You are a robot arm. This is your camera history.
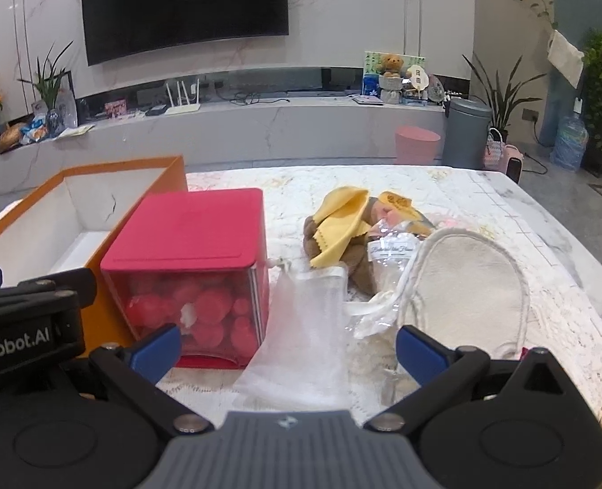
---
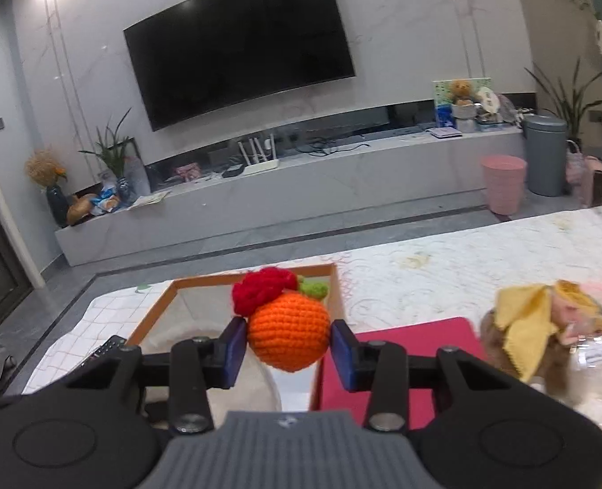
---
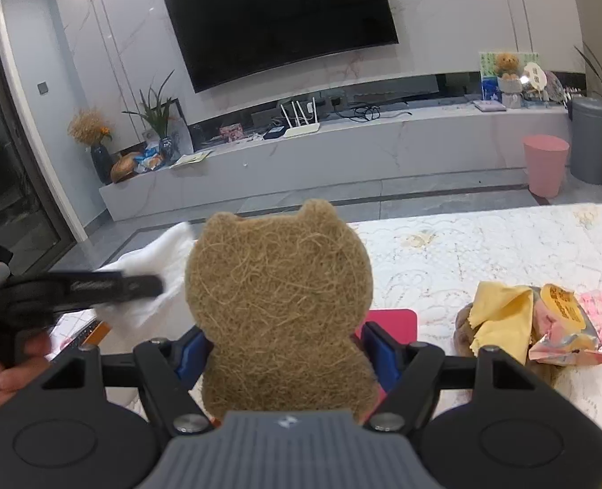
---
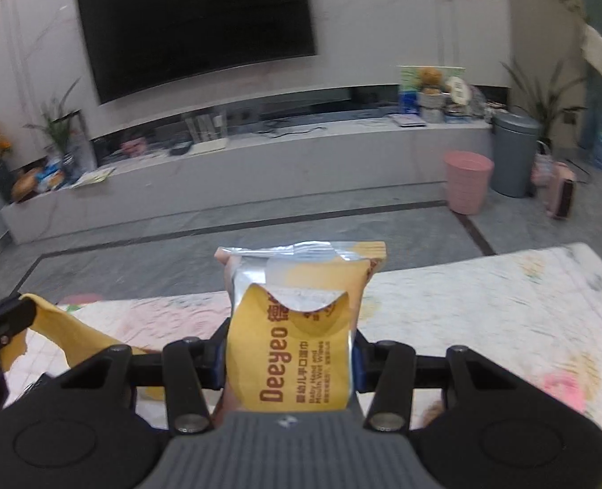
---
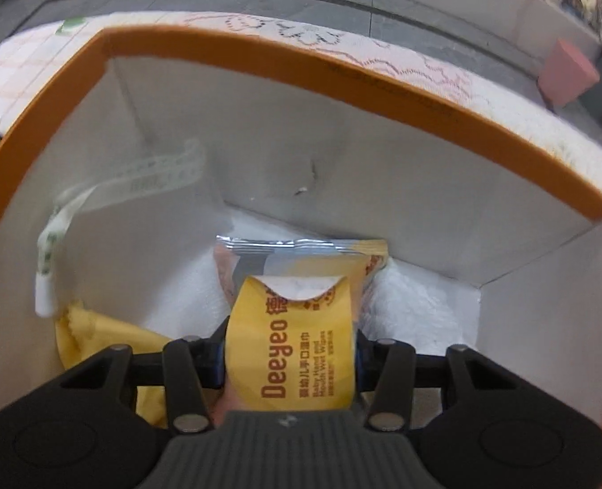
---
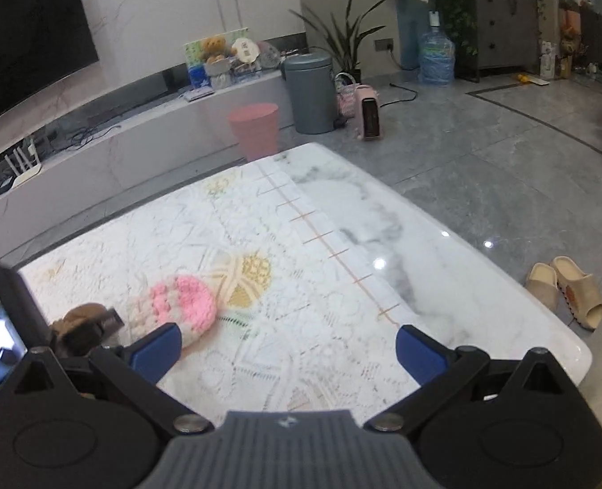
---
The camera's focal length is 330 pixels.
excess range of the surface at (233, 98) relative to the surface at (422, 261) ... 1.195 meters.
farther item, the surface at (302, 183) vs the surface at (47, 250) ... The surface at (47, 250).
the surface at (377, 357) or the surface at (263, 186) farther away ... The surface at (263, 186).
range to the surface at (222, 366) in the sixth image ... 0.283 meters.
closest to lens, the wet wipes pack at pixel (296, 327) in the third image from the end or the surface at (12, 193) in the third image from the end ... The wet wipes pack at pixel (296, 327) in the third image from the end.
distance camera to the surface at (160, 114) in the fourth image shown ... 1.634 meters.
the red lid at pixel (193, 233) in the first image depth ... 0.245 meters.
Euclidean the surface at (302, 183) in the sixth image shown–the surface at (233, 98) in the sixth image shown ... 1.266 meters.
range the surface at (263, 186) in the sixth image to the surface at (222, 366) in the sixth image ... 0.303 meters.
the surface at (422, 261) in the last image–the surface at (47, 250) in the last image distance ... 1.621 meters.
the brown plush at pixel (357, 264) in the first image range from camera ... 0.344 meters.
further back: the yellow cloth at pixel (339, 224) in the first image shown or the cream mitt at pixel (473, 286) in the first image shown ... The yellow cloth.
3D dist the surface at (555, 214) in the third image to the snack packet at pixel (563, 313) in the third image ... 0.327 meters.
